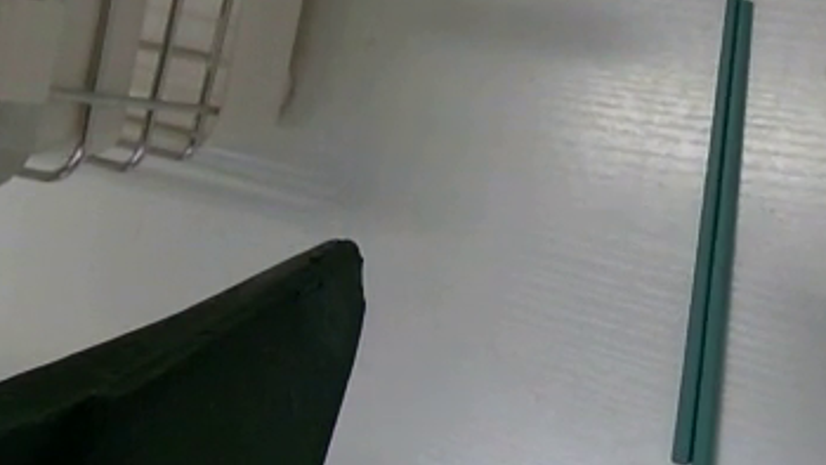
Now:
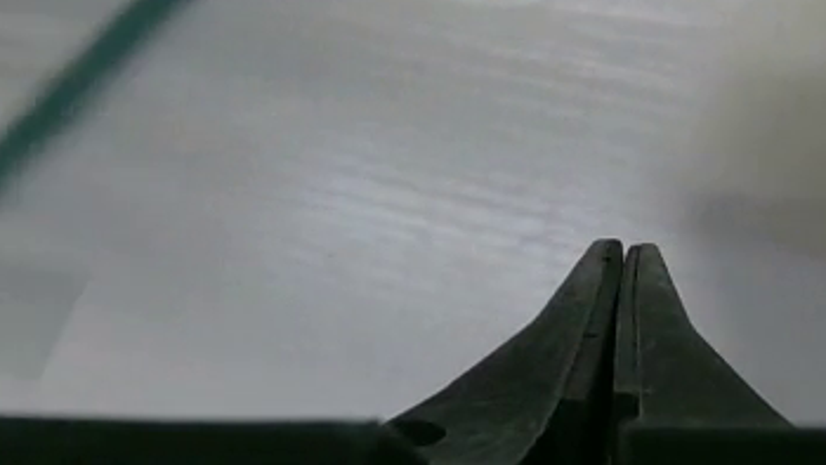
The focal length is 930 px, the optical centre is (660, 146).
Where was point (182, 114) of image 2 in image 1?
[429, 261]
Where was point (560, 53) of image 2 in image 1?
[625, 235]
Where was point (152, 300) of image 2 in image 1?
[394, 368]
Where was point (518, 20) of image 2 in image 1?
[605, 217]
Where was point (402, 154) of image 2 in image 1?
[540, 287]
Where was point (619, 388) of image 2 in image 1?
on the gripper
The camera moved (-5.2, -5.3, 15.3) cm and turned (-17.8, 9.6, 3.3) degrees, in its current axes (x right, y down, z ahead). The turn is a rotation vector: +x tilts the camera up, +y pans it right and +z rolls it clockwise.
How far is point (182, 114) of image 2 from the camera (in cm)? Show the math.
Match in image 1: (429, 261)
Lens distortion: small
Without the rotation = (429, 261) rotated by (17.8, -9.6, -3.3) degrees = (250, -14)
Parallax in y = -14 - 114 = -128 px
Pixels from centre = -14 - 146 = -160 px
Depth = (focal length * move down - pixels from centre * move ahead) / parallax = (930 * (-5.3) - (-160) * 15.3) / (-128) = (-4929 - (-2448)) / (-128) = -2481 / (-128) = 19.4 cm
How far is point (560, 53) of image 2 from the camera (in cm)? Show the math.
Match in image 1: (625, 235)
Lens distortion: small
Without the rotation = (625, 235) rotated by (17.8, -9.6, -3.3) degrees = (460, -52)
Parallax in y = -52 - 53 = -105 px
Pixels from centre = -52 - 146 = -198 px
Depth = (focal length * move down - pixels from centre * move ahead) / parallax = (930 * (-5.3) - (-198) * 15.3) / (-105) = (-4929 - (-3029.4)) / (-105) = -1899.6 / (-105) = 18.1 cm
